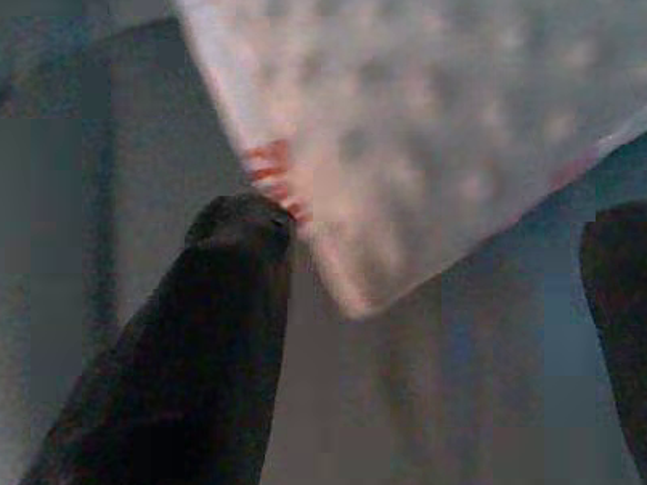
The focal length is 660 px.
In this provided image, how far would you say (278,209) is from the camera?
0.11m

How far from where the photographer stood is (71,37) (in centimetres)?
27.9

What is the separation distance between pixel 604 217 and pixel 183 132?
171 mm

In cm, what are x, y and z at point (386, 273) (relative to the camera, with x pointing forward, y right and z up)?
(14.1, 1.4, -0.7)

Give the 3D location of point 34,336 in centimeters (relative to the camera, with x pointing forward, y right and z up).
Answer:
(22.9, -9.5, -3.0)

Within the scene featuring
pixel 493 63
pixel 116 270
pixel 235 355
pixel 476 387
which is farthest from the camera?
pixel 116 270

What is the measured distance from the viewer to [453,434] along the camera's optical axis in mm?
184

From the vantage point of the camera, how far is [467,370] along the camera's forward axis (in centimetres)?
18.1

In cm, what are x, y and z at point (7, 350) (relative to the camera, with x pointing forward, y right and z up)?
(23.0, -10.3, -3.5)

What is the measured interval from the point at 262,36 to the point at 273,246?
8.5 cm

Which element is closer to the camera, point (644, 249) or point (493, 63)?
point (644, 249)

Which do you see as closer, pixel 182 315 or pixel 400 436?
pixel 182 315

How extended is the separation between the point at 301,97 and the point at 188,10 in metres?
0.07

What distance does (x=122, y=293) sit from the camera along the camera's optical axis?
0.23 metres

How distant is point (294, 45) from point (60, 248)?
0.13m

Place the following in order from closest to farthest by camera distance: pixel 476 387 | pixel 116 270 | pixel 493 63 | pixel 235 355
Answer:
pixel 235 355 < pixel 493 63 < pixel 476 387 < pixel 116 270

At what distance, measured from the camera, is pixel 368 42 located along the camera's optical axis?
13.9cm

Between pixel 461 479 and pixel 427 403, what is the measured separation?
2.4 cm

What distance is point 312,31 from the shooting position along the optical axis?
0.15 metres

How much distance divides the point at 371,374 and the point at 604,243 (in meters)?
0.10

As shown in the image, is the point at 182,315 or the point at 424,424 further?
the point at 424,424

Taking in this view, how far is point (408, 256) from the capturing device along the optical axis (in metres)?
0.14

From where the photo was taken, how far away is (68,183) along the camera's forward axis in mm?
246
